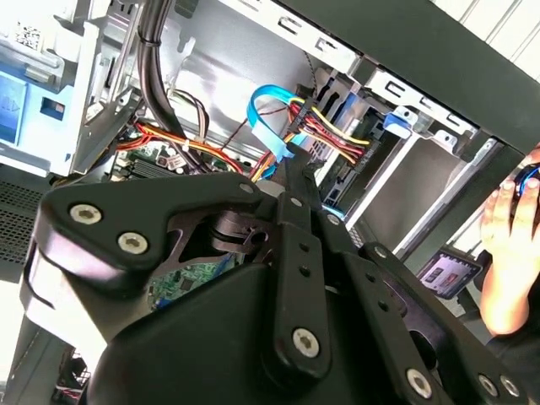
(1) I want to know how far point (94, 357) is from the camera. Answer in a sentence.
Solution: The depth is 6.5 centimeters.
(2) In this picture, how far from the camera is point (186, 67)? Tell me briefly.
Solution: Close to 32.6 centimeters.
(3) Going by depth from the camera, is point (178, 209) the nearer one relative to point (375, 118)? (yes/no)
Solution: yes
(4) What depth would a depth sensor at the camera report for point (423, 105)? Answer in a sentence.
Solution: That's 19.3 centimeters.
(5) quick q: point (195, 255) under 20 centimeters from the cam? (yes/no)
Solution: yes
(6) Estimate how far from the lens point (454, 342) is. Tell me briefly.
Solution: 8.8 centimeters from the camera.
